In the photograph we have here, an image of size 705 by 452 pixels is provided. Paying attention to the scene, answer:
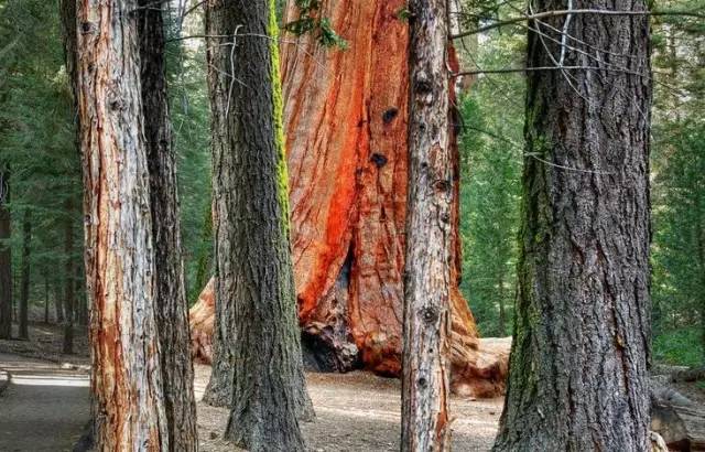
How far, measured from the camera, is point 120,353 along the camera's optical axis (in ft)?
14.8

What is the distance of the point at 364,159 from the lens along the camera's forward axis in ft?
45.9

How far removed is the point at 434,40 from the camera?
520cm

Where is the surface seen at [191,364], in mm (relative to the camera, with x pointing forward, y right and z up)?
(5777, -1231, -1054)

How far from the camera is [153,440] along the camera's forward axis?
4.62m

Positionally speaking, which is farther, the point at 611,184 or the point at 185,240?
the point at 185,240

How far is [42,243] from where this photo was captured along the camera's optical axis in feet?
79.4

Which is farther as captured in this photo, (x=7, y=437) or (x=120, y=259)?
(x=7, y=437)

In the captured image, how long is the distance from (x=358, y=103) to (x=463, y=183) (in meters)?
16.1

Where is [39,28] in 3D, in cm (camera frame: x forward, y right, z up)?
(2053, -849, 536)

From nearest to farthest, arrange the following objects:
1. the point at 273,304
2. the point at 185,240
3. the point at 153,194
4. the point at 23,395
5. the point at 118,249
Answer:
the point at 118,249, the point at 153,194, the point at 273,304, the point at 23,395, the point at 185,240

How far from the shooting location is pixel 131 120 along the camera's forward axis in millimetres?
4711

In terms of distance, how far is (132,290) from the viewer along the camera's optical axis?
15.0ft

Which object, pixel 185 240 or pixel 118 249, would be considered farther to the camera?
pixel 185 240

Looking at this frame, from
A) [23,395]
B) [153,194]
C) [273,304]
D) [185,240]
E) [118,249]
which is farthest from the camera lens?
[185,240]

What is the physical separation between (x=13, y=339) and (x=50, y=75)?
8.84 meters

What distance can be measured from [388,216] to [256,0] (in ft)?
20.8

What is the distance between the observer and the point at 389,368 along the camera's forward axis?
1332 centimetres

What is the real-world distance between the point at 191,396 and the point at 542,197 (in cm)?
310

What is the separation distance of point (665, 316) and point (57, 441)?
2076 cm

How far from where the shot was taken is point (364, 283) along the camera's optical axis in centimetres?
1388

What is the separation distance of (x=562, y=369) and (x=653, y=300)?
16.1 m

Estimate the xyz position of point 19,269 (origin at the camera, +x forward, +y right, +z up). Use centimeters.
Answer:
(3175, -1397, -182)
